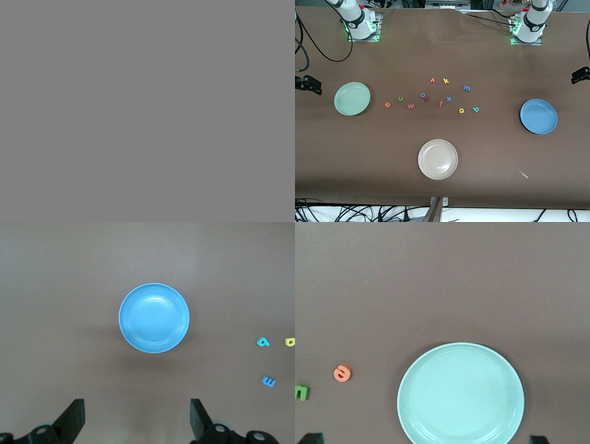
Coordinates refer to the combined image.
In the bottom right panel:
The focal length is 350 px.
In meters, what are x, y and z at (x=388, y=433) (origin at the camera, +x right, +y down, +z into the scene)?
(-0.089, 0.167, 0.587)

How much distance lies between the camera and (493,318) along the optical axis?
0.544 meters

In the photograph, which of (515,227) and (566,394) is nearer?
(515,227)

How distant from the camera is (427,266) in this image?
0.532 meters

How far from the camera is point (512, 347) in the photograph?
1.811 feet

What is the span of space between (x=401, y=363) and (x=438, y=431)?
0.129 metres

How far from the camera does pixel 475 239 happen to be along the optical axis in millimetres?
522

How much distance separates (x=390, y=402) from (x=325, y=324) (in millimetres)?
163

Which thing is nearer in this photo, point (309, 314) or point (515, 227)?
point (515, 227)

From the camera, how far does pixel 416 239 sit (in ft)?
1.720

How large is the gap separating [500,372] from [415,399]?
0.469 ft

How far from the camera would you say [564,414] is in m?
0.571

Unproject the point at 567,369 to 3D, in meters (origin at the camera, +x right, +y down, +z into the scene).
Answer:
(0.201, 0.059, 0.556)

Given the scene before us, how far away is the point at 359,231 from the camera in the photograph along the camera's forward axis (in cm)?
52.5

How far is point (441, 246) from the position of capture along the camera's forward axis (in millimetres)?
525

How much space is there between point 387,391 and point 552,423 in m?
0.277
